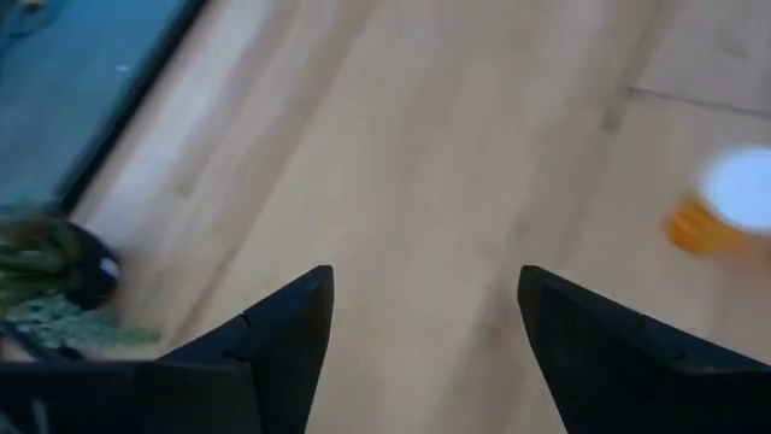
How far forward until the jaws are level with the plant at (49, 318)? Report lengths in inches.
7.7 inches
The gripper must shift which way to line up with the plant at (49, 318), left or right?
left
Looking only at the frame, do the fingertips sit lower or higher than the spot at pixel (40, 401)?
higher
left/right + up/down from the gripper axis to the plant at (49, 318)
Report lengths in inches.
left by 12.4 inches, then down by 5.7 inches
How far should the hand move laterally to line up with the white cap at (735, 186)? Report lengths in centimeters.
right by 16.5 centimeters
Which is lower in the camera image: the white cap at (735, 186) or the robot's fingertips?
the robot's fingertips
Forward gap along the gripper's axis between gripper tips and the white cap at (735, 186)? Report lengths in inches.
3.7 inches
